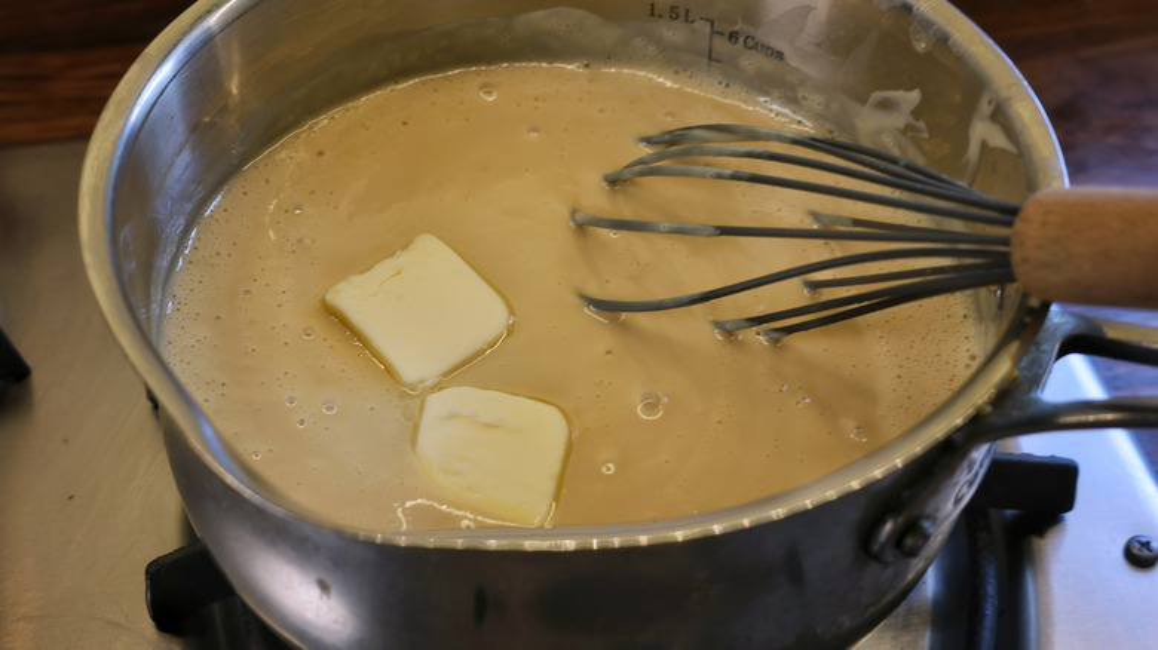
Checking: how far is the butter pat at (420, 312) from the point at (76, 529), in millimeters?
They're about 89 mm apart.
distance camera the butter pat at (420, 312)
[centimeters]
Roughly 36.7 cm from the viewpoint.
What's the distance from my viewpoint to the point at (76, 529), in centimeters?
Around 35.5 cm.
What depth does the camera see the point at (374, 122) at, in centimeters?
Depth: 42.0 cm.
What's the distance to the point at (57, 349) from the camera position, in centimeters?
About 38.5 cm.
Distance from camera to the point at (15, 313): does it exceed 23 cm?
yes
